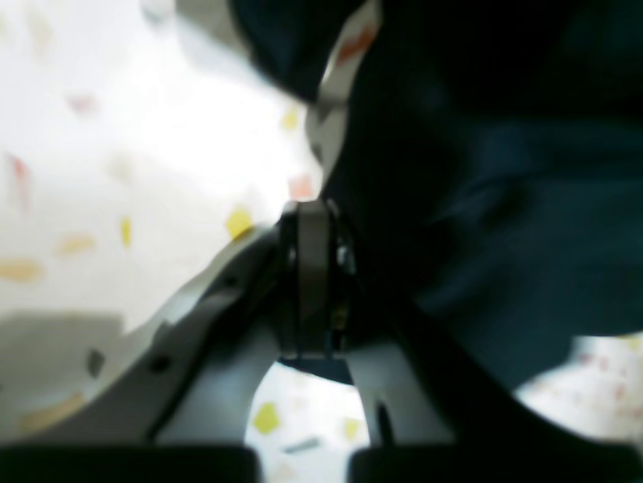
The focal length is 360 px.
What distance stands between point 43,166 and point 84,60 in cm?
3.2

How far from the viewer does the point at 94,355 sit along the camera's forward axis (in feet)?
0.339

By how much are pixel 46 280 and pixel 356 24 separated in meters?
0.131

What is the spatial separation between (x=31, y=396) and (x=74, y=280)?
0.113 ft

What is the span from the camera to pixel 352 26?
0.133m

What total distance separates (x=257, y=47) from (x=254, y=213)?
2.13 inches

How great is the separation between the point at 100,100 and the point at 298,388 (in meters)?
0.112

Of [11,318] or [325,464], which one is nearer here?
[11,318]

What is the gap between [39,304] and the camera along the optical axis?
97 mm

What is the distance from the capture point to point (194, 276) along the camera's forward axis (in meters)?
0.114

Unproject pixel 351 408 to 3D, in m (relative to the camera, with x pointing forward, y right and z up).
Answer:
(0.140, 0.011, -0.064)

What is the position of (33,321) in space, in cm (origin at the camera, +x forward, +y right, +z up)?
(9.7, -8.0, -2.2)

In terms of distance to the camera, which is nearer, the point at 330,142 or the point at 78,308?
the point at 78,308

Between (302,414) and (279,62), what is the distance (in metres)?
0.124

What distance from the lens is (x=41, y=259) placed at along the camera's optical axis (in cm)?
9.7

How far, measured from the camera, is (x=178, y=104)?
11.0 centimetres

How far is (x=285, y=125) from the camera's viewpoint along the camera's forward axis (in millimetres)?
125

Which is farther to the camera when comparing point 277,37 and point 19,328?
point 277,37

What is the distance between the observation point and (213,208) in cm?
11.6

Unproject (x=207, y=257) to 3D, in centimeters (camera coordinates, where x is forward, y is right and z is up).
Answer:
(11.5, -3.6, -0.5)

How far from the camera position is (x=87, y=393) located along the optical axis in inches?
4.06
